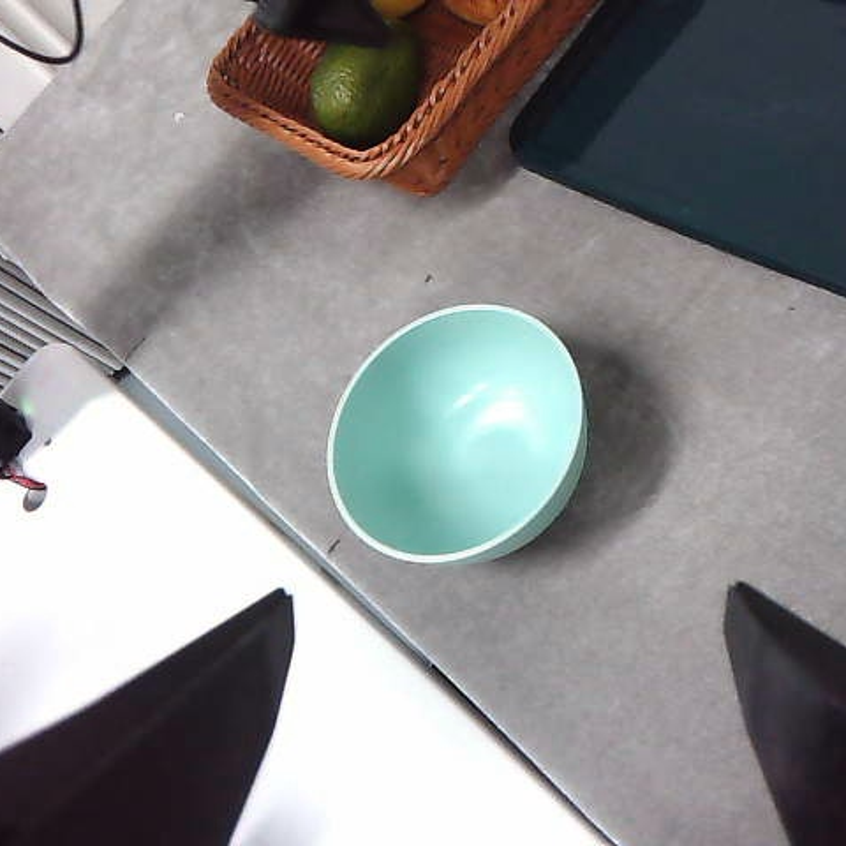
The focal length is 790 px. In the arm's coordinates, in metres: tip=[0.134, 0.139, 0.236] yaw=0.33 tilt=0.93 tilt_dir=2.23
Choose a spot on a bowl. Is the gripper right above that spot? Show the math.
Bowl: at (457, 432)
Going straight down, the gripper lands at: (739, 751)
Gap right in the image ≈ -0.117 m
Gap up in the image ≈ 0.150 m
Image right, in the arm's axes = (cos(yaw), sin(yaw)) = (cos(0.33), sin(0.33)) = (0.946, 0.324)
Image up, in the arm's axes = (-sin(yaw), cos(yaw)) = (-0.324, 0.946)
Move = gap right × image right + gap up × image up = -0.117 × (0.946, 0.324) + 0.150 × (-0.324, 0.946) = (-0.159, 0.104) m
Goal = tip + move = (0.134, 0.139) + (-0.159, 0.104) = (-0.025, 0.243) m
Length of the move = √((-0.159)² + 0.104²) = 0.190 m
Lined up (within 0.02 m)? 0.190 ≥ 0.02, so no
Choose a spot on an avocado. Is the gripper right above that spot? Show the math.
Avocado: at (363, 83)
Going straight down, the gripper lands at: (739, 751)
Gap right in the image ≈ -0.162 m
Gap up in the image ≈ 0.367 m
Image right, in the arm's axes = (cos(yaw), sin(yaw)) = (cos(0.33), sin(0.33)) = (0.946, 0.324)
Image up, in the arm's axes = (-sin(yaw), cos(yaw)) = (-0.324, 0.946)
Move = gap right × image right + gap up × image up = -0.162 × (0.946, 0.324) + 0.367 × (-0.324, 0.946) = (-0.272, 0.295) m
Goal = tip + move = (0.134, 0.139) + (-0.272, 0.295) = (-0.138, 0.434) m
Length of the move = √((-0.272)² + 0.295²) = 0.401 m
Lined up (within 0.02 m)? 0.401 ≥ 0.02, so no
